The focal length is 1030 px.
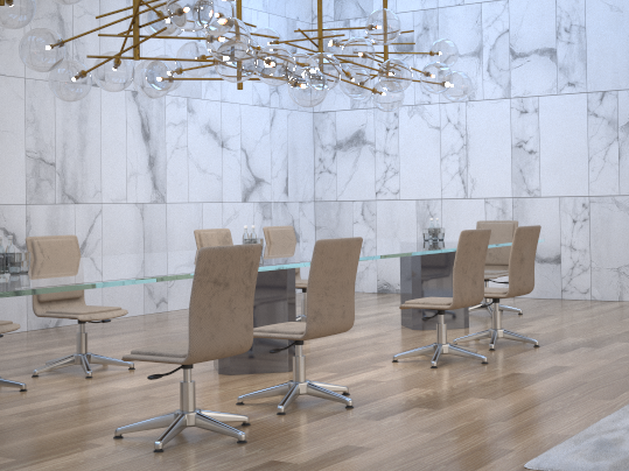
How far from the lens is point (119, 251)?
37.6 feet

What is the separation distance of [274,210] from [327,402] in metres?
7.60

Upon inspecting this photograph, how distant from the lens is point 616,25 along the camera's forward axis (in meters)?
12.0

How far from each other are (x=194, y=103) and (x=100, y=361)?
5.28m

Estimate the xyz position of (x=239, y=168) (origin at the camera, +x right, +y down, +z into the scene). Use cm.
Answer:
(-94, -85, 1315)

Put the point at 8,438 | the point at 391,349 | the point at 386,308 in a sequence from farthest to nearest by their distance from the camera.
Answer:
the point at 386,308, the point at 391,349, the point at 8,438

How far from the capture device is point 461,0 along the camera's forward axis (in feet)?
43.0

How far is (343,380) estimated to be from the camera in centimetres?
707

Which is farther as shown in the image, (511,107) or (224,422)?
(511,107)

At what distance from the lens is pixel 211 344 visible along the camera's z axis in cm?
524

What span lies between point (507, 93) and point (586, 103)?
105 cm

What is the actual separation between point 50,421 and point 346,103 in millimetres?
8883

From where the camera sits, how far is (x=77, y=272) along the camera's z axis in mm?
5940

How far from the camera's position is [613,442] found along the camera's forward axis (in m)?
4.95

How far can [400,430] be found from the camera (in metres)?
5.46

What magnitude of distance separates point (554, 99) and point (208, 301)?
8.26 metres

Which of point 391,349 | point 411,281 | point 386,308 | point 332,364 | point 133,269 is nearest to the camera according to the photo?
point 133,269

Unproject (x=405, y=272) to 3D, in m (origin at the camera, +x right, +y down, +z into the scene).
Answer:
(0.88, 0.35, 9.99)

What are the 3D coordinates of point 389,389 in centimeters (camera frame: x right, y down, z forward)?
(48, 99, 666)

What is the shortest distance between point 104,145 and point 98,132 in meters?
0.16

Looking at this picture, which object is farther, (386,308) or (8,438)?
(386,308)

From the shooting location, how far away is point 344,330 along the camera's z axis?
6295 millimetres

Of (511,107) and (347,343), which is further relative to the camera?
(511,107)
